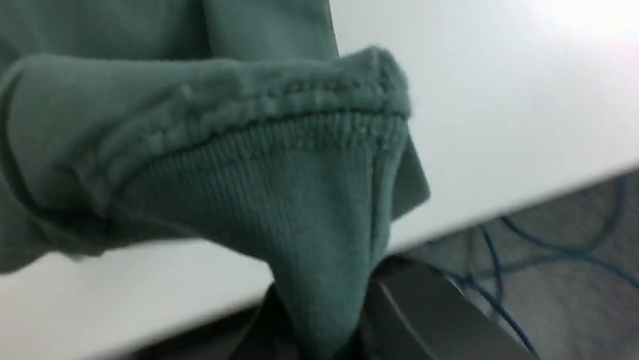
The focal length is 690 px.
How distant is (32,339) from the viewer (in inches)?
12.62

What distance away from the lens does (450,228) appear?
371 mm

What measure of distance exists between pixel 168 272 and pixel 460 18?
0.205 metres

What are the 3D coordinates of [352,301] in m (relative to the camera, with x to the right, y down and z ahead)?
(0.005, 0.017, 0.100)

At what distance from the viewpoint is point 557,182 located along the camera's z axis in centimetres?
38.7

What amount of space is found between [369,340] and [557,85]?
0.331m

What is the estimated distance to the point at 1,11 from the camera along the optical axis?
32.0 cm

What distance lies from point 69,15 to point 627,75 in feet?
1.002

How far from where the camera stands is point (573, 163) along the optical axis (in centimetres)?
39.0

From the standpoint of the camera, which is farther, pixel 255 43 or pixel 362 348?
pixel 255 43

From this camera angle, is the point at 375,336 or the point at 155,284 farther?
the point at 155,284

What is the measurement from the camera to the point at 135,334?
330mm

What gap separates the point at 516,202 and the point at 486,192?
1.8 centimetres

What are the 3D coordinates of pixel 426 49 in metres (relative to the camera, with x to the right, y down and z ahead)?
(0.057, -0.070, 0.373)

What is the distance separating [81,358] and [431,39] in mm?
238

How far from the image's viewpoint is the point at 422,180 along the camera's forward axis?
362 mm

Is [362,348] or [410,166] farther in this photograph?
[410,166]

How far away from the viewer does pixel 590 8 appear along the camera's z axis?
40.1cm

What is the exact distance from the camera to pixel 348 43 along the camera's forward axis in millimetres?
363

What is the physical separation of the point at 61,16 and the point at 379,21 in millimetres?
160

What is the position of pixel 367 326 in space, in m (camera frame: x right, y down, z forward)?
(0.007, 0.021, 0.099)
